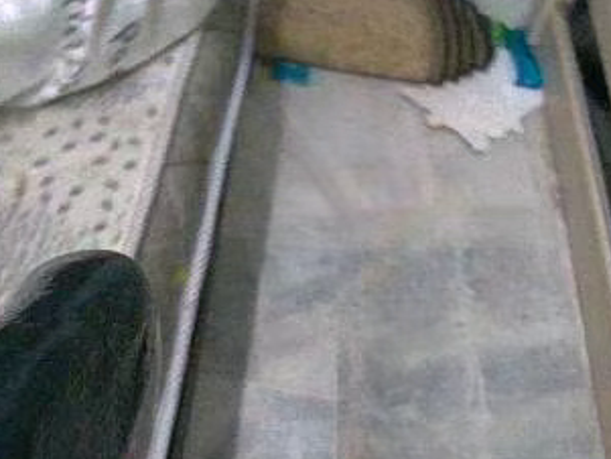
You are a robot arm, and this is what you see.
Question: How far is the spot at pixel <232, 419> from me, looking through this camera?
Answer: ~88.8 cm.

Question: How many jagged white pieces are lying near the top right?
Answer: There is one.

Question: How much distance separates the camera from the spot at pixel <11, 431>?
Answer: ~6.7 cm.

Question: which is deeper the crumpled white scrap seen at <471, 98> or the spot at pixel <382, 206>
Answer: The crumpled white scrap seen at <471, 98>.

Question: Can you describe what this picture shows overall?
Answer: A blurry view looks down on a pale, marbled surface with a tan edge along its right side. At the top are a tan object with dark ridges, a jagged white piece and some teal bits. On the left are a long, light grey cord-like line, a white surface with dark spots and a dark rounded shape in the lower corner.

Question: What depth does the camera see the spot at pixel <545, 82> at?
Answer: ~131.9 cm.

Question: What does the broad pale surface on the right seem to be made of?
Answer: Marble or stone-look tile

